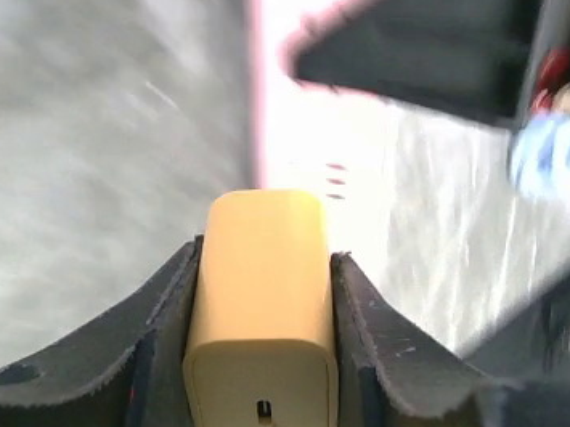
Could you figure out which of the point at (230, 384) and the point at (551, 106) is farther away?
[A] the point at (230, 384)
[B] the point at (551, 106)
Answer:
B
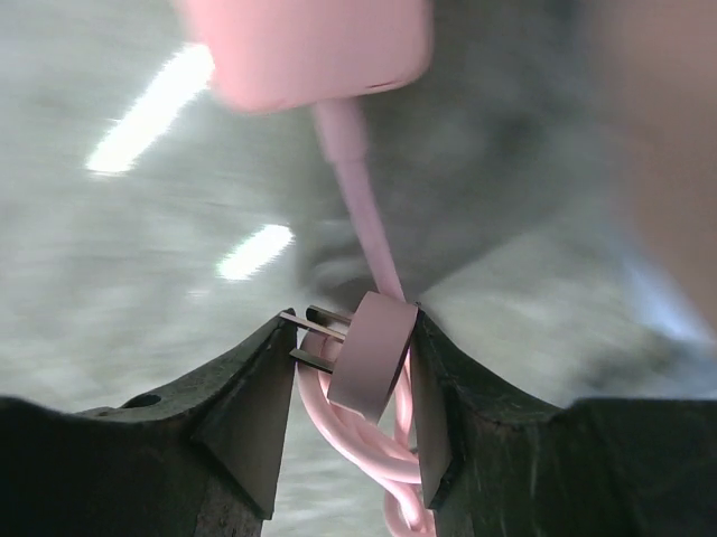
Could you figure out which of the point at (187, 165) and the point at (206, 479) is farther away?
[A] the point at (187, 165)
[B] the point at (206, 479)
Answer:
A
